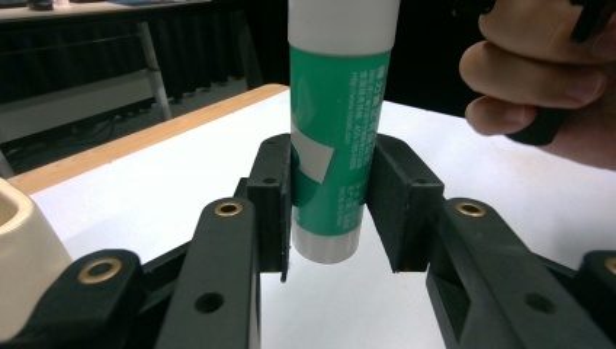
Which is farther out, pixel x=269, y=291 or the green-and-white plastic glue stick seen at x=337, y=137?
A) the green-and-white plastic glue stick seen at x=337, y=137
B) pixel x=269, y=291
B

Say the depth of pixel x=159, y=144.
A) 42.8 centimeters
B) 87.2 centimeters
A

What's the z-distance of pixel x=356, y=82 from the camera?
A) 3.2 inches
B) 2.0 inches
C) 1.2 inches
A

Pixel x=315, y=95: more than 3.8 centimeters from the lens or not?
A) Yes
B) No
A

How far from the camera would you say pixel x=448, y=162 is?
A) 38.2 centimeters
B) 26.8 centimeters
A

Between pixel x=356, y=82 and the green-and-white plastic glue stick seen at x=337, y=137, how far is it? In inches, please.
0.6 inches

